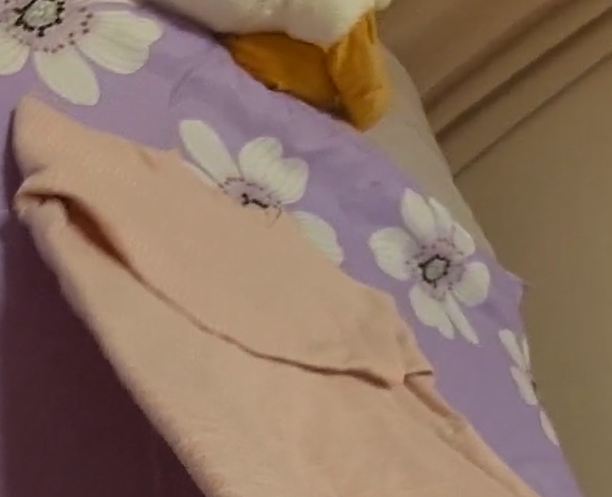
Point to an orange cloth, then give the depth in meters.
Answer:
(321, 65), 0.671 meters

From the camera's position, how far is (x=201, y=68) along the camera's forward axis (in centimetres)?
58.3

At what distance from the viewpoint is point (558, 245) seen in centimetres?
139.0

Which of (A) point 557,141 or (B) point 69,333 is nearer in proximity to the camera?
(B) point 69,333

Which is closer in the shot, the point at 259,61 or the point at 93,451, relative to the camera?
the point at 93,451

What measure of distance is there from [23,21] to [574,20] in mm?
1455

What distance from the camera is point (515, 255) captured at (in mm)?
1473

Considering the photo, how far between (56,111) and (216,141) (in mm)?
216

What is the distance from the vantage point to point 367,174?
0.708m

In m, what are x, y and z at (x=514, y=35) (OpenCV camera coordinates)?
(0.555, -0.634, 1.490)

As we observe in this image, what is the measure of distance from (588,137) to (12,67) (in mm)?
1474

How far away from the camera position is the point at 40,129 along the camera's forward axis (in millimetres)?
368

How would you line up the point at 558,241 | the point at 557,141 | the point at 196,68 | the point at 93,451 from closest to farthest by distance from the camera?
the point at 93,451 → the point at 196,68 → the point at 558,241 → the point at 557,141

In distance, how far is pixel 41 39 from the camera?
486 millimetres

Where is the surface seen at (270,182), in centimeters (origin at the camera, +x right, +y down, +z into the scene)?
(-3.8, -7.2, 62.6)

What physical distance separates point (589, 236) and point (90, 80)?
1.235 m

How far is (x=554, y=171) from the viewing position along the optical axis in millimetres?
1509

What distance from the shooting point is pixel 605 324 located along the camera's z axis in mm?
1193
